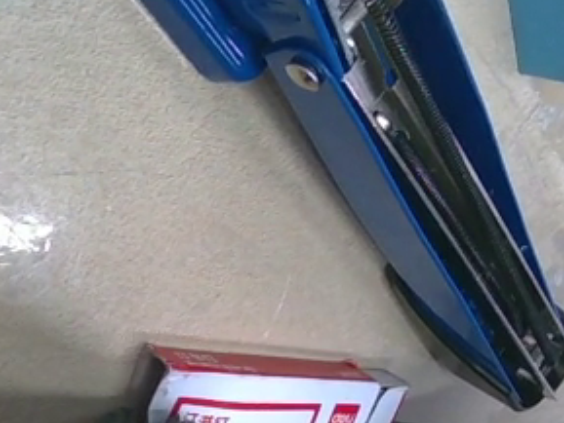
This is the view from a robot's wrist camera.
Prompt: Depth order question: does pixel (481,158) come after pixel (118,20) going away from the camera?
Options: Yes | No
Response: Yes

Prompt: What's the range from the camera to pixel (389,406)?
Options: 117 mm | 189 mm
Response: 189 mm

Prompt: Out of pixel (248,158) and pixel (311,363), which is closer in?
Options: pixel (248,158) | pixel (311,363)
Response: pixel (248,158)

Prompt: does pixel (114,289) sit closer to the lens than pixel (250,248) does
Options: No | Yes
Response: Yes

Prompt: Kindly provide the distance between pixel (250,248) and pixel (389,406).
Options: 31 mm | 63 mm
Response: 63 mm

